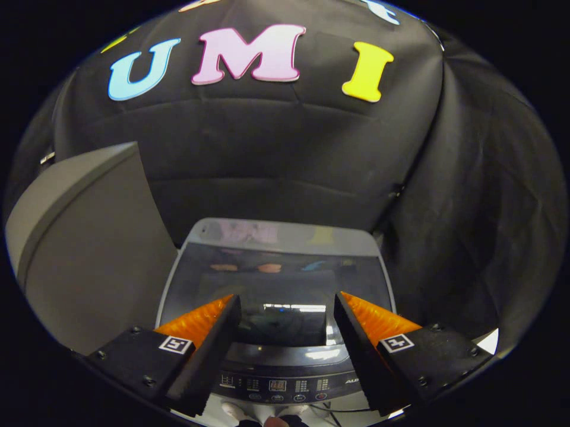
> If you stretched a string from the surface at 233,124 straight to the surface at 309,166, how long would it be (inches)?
12.9 in.
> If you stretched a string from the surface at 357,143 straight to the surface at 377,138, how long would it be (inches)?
3.4 in.
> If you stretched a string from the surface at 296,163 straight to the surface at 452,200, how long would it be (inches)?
24.4 in.
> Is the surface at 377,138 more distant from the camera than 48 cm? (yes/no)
Yes.
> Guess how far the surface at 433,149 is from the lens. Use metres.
0.567 m.
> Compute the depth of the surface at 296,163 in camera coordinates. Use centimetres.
69.9 cm.
